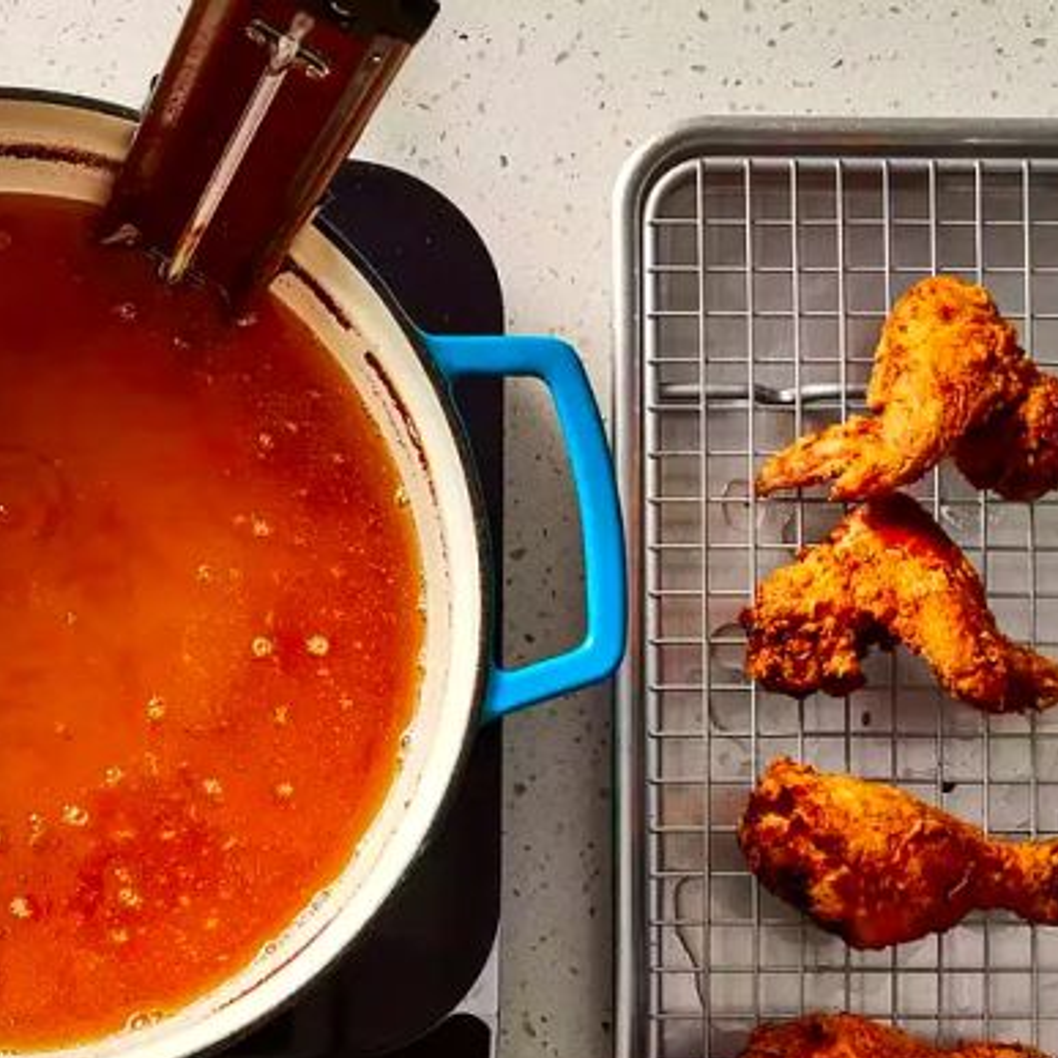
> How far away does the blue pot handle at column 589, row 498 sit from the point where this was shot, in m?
0.806 meters
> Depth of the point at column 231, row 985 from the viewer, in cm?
80.9 centimeters
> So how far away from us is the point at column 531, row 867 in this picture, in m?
0.928 meters
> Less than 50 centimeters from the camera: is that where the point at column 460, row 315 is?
nope
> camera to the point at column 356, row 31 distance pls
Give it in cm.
69.6 centimeters
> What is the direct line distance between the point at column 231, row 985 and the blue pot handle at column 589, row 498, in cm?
16.6 centimeters
